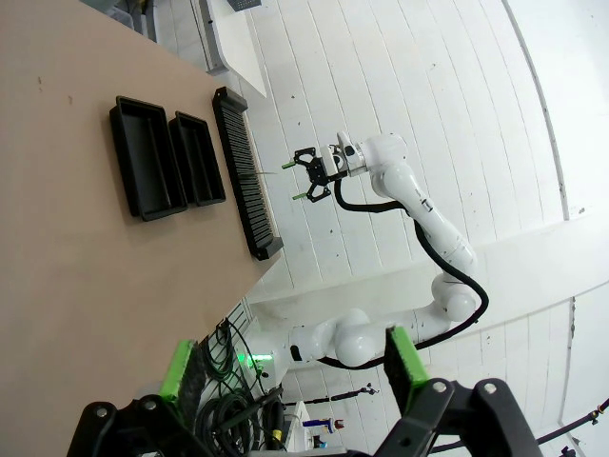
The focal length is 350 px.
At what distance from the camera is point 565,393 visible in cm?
190.2

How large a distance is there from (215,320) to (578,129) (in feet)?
7.888

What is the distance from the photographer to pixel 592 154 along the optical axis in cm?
168.9

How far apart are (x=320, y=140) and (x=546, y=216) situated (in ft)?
5.063

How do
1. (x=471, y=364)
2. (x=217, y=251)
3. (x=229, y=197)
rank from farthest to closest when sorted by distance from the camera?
(x=471, y=364)
(x=229, y=197)
(x=217, y=251)

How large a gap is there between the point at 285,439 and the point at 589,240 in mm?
2156

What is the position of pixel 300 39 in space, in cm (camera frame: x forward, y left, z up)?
(194.8, 2.8, 121.9)

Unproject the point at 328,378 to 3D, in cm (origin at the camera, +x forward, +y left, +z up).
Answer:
(214.3, -16.1, -97.3)

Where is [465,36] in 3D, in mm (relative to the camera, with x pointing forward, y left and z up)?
(1778, -1029, 1246)

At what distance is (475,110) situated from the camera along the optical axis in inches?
72.74

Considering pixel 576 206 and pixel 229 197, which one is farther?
pixel 576 206

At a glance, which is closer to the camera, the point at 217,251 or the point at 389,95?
the point at 217,251

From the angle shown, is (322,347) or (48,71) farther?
(322,347)

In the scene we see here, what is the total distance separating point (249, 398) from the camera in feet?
3.029

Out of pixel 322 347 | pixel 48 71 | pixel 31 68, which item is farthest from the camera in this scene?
pixel 322 347

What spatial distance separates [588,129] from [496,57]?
81.3 cm

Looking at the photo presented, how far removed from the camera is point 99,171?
0.399 metres

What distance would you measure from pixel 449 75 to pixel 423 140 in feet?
1.519

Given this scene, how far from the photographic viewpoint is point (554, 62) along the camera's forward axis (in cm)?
166.2

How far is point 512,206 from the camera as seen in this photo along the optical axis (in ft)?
6.134

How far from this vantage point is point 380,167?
0.896 m

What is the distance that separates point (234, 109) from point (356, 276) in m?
1.390

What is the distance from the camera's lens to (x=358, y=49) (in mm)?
1910
